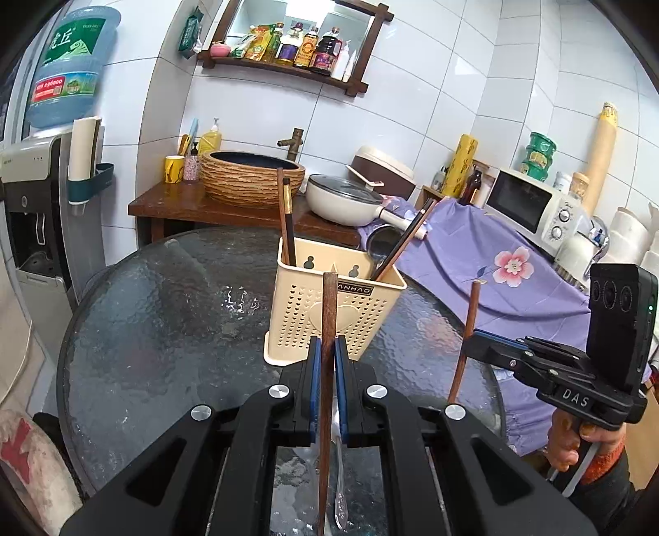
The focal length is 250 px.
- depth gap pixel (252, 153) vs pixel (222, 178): 0.270 m.
